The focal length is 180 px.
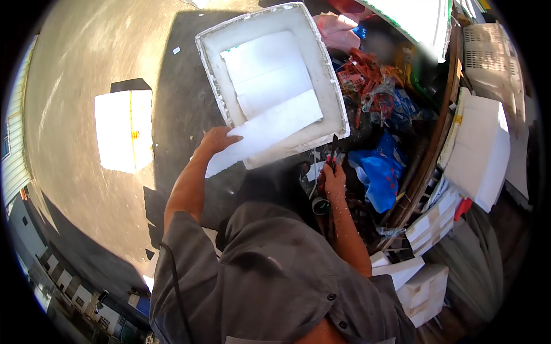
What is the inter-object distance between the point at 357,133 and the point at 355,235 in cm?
69.1

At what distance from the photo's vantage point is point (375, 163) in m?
0.730

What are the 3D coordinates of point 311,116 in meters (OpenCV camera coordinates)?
(0.153, -0.187, 0.647)

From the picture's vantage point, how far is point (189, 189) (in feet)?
1.239

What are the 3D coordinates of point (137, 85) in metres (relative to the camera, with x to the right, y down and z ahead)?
(-1.076, -0.646, 0.995)

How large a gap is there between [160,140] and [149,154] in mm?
144

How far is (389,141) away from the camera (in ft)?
2.597

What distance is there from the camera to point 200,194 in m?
0.413

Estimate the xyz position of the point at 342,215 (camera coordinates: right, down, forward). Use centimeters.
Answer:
(20.3, 14.2, 45.9)

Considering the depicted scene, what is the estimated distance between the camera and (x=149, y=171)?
4.277 ft

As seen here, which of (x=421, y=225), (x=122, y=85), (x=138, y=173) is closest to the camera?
(x=421, y=225)

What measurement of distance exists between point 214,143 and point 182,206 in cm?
22.7

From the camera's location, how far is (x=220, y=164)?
23.85 inches

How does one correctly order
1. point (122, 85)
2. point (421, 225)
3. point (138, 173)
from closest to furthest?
point (421, 225) → point (122, 85) → point (138, 173)

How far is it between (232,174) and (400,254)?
1.720 m

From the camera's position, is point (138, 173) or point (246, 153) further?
point (138, 173)

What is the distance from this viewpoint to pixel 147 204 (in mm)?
1414

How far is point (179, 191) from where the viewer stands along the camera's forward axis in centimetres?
36.7

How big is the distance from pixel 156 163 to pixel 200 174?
1.153 m

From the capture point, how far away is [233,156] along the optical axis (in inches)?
24.23

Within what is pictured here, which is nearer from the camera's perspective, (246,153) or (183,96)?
(246,153)

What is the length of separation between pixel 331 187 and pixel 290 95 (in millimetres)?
494
